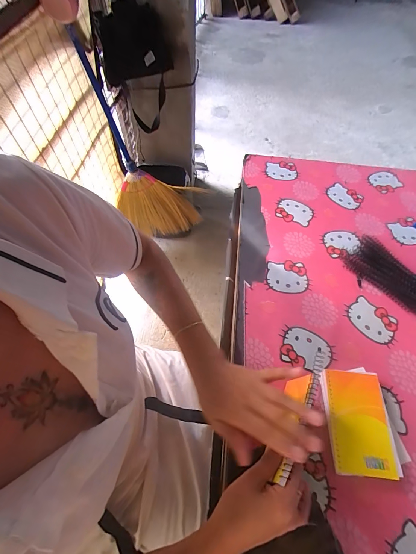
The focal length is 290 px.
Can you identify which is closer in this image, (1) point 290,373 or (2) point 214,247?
(1) point 290,373

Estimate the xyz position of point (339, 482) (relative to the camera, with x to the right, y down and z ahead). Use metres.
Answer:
(0.172, 0.269, 0.374)

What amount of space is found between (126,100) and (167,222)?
601 mm

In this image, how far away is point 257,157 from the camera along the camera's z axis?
2.423 ft

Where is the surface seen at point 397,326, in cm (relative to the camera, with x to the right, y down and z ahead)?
(33.1, 8.6, 49.9)

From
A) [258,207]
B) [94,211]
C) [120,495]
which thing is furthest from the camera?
[258,207]

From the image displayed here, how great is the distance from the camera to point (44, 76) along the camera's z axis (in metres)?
0.815

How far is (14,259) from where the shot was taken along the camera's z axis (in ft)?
0.682

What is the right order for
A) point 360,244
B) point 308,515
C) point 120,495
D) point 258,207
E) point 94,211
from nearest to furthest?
1. point 94,211
2. point 308,515
3. point 120,495
4. point 360,244
5. point 258,207

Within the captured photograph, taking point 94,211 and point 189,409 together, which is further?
point 189,409

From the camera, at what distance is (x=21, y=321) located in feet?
0.674

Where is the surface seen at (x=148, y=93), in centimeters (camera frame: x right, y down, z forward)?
(-26.9, -82.4, 127.9)

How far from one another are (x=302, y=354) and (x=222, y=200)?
4.771 feet

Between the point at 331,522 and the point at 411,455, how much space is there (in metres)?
0.147

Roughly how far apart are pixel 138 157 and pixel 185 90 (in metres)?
0.467

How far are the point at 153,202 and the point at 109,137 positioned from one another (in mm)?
350

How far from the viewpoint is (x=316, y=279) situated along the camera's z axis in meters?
0.545

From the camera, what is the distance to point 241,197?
26.03 inches

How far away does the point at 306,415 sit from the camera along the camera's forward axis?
31.6cm

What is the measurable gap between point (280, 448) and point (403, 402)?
0.256m

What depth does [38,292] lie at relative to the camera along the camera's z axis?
21.2 centimetres

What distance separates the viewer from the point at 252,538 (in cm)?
29.3
